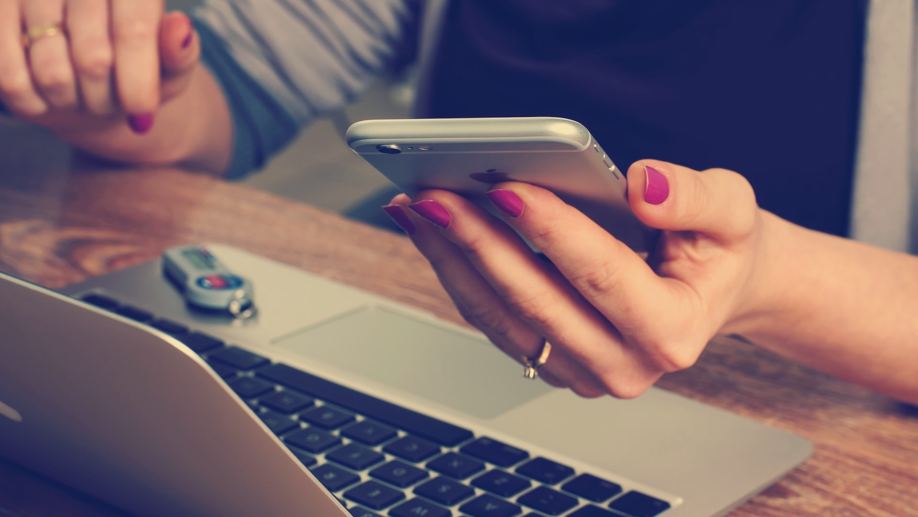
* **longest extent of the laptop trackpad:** 0.105 metres.
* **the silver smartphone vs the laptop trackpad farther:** The laptop trackpad.
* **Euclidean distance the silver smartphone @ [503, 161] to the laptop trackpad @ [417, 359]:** 0.151 metres.
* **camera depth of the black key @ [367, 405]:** 0.468 metres.
